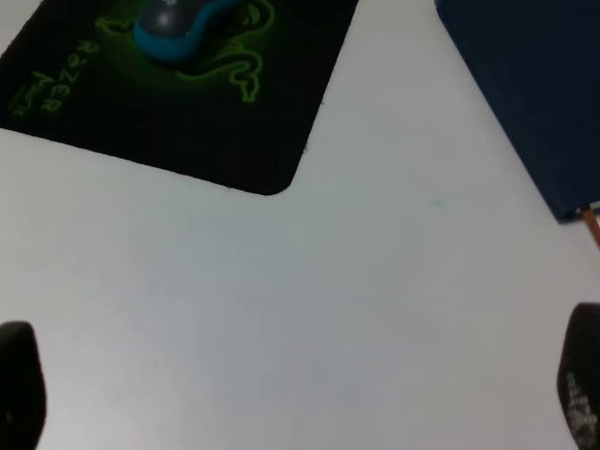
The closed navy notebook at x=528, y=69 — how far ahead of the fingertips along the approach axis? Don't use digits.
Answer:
thirteen inches
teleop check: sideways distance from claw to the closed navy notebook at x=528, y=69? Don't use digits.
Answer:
seven inches right
